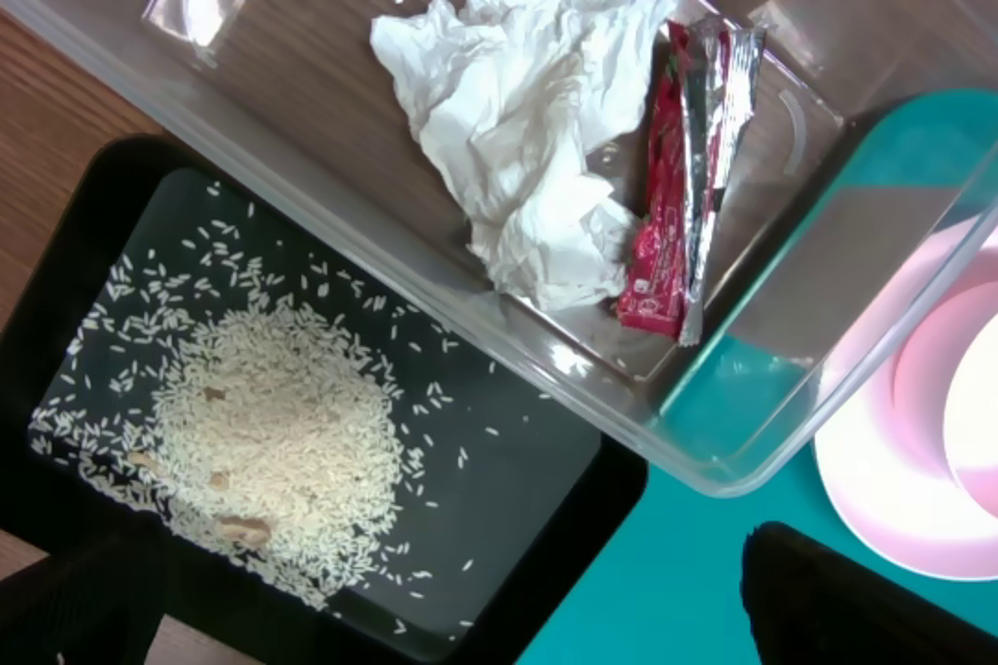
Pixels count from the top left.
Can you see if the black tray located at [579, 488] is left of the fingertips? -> no
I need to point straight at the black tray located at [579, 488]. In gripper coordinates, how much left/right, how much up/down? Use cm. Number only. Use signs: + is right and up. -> 6, -13
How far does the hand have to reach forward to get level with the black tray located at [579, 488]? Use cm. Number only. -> 17
